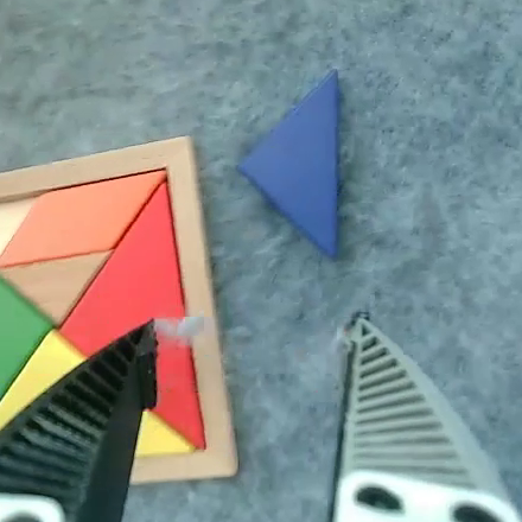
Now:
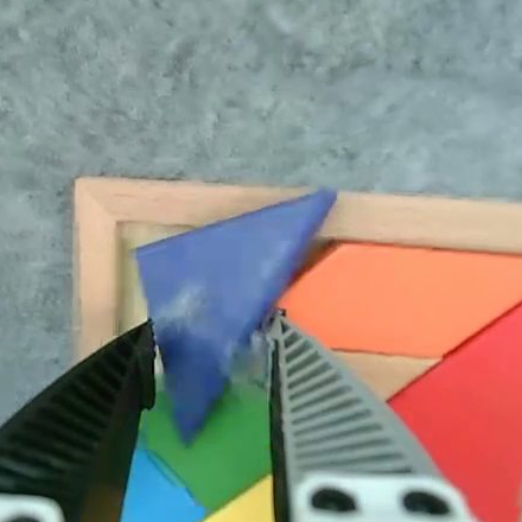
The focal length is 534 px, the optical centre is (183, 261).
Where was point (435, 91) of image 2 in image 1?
[80, 106]
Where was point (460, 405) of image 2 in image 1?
[130, 280]
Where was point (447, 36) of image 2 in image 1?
[77, 77]
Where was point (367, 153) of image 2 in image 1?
[54, 148]
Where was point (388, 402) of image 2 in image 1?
[89, 290]
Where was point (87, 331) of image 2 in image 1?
out of view
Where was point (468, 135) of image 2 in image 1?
[103, 125]
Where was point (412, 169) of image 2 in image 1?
[79, 150]
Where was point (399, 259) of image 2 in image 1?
[70, 197]
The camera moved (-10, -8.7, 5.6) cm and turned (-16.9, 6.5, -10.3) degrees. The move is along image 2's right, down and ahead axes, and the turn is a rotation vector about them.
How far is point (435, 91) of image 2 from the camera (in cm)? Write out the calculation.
In image 1: (80, 106)
Lens distortion: small
With the camera's turn undone = (80, 106) rotated by (16.9, -6.5, 10.3) degrees = (45, -120)
Disparity in x = 45 - 435 = -390 px
Pixels from centre = 45 - 183 = -138 px
Depth = (focal length * move right - pixels from centre * move ahead) / disparity = (534 * (-10) - (-138) * 5.6) / (-390) = (-5340 - (-772.8)) / (-390) = -4567.2 / (-390) = 11.7 cm
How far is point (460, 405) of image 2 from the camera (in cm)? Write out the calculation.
In image 1: (130, 280)
Lens distortion: small
With the camera's turn undone = (130, 280) rotated by (16.9, -6.5, 10.3) degrees = (77, 103)
Disparity in x = 77 - 460 = -383 px
Pixels from centre = 77 - 183 = -106 px
Depth = (focal length * move right - pixels from centre * move ahead) / disparity = (534 * (-10) - (-106) * 5.6) / (-383) = (-5340 - (-593.6)) / (-383) = -4746.4 / (-383) = 12.4 cm
